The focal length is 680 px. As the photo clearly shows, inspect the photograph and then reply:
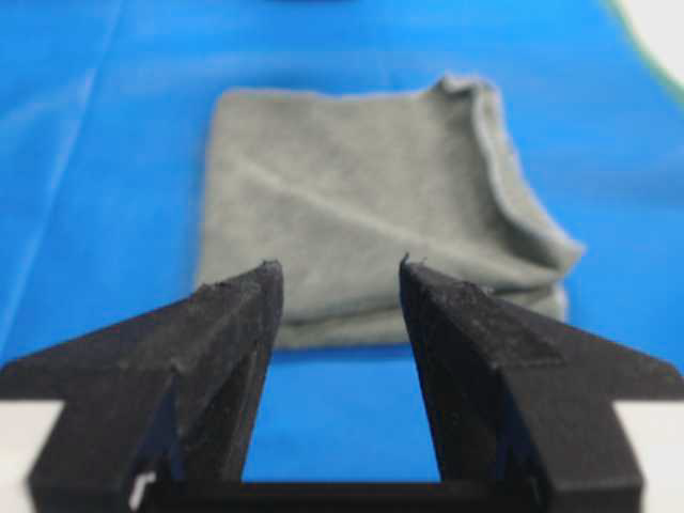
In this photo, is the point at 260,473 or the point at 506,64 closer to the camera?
the point at 260,473

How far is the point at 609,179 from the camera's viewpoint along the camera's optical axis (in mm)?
520

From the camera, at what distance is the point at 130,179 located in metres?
0.515

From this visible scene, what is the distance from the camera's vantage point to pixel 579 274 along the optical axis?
456mm

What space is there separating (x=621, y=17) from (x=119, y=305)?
555 millimetres

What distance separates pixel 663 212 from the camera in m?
0.495

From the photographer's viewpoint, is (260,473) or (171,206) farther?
(171,206)

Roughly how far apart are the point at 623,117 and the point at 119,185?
1.356 feet

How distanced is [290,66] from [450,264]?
0.904 feet

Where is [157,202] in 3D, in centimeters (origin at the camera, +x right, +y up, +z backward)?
(-12.6, 3.6, -49.7)

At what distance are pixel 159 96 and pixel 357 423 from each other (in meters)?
0.350

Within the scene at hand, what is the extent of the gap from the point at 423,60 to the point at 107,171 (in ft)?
0.968

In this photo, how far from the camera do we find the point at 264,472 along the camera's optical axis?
35.9 centimetres

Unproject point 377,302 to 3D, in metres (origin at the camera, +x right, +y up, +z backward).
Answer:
(0.030, -0.031, -0.418)

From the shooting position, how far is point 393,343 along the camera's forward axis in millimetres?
414

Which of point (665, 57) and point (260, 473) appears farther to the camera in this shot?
point (665, 57)

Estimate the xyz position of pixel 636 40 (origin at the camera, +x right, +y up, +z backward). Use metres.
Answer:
(0.293, 0.202, -0.645)

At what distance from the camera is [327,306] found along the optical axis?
413mm

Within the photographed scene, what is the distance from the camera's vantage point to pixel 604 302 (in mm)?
439

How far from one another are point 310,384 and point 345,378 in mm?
21

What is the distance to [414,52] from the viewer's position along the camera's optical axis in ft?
2.050
